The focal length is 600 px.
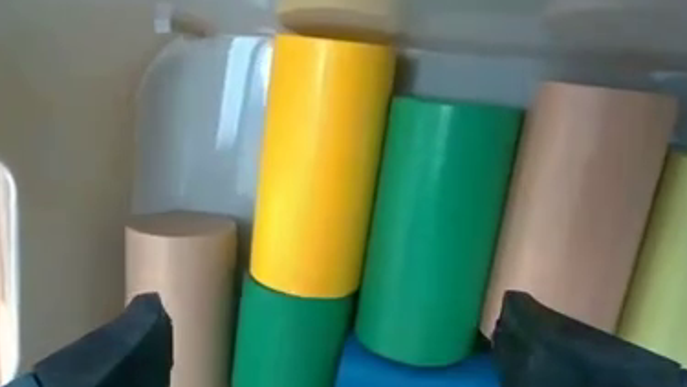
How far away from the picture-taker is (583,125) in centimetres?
12.6

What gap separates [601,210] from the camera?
128 millimetres

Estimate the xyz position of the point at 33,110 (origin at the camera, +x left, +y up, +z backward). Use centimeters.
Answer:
(7.0, 1.9, -12.7)

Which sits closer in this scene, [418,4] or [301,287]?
[418,4]

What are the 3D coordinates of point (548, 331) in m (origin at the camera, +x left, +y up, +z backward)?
(-0.030, -0.020, -0.090)

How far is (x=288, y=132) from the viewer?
0.139m

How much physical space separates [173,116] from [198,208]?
2.8 centimetres

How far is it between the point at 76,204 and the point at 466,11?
0.346 feet

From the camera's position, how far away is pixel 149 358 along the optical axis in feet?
0.279

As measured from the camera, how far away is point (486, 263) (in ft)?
0.466

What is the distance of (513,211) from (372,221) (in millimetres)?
32

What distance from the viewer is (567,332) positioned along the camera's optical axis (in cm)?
8.9

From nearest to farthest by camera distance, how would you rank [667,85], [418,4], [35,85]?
1. [418,4]
2. [35,85]
3. [667,85]

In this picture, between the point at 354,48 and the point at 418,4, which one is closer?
the point at 418,4

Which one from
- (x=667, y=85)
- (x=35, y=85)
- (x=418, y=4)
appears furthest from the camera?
(x=667, y=85)

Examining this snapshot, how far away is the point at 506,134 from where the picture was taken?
136 mm

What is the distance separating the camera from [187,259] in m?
0.152

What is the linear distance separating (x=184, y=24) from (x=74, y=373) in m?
0.106

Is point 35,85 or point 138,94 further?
point 138,94

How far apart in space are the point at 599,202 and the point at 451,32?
1.82 inches

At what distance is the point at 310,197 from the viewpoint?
0.139 metres

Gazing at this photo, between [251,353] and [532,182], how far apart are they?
0.259 feet

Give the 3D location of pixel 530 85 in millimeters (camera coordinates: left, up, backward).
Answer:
(-46, 27, -154)
